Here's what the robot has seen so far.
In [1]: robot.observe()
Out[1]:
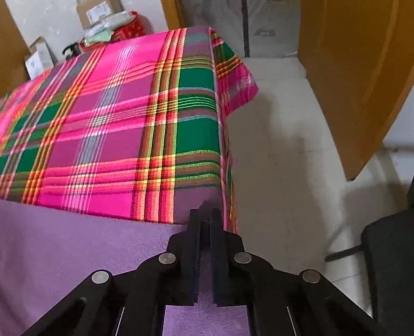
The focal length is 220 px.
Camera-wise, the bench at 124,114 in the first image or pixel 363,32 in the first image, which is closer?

Should be the bench at 124,114 in the first image.

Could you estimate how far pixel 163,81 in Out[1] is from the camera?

The depth is 21.4 cm.

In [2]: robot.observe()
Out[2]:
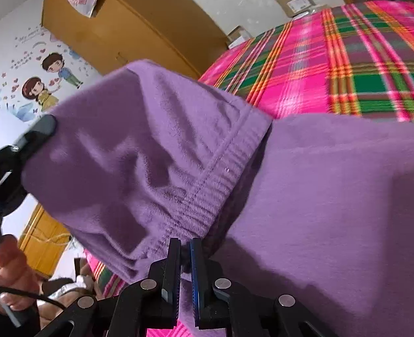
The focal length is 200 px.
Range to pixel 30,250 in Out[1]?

It's roughly 12.5 cm from the lens.

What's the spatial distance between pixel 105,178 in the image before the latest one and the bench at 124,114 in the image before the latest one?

The distance is about 7.1 cm.

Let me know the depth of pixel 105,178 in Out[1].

16.0 cm.

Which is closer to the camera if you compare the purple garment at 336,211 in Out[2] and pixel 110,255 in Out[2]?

That would be the purple garment at 336,211 in Out[2].

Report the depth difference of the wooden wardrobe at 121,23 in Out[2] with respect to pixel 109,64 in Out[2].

Depth difference is -39.0 cm.

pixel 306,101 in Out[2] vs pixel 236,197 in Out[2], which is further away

My answer is pixel 306,101 in Out[2].

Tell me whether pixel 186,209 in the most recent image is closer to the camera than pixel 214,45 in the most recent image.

Yes.

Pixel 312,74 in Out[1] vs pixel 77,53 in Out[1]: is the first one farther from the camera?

Yes.

